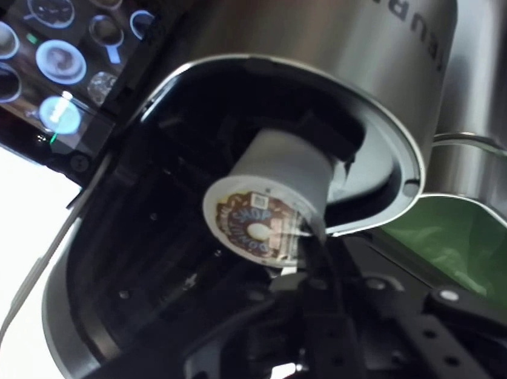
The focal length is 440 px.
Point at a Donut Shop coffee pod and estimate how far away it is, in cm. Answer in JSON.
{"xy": [272, 187], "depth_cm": 16.0}
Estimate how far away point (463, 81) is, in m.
0.344
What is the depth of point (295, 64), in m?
0.143
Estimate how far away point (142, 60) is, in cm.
23.9
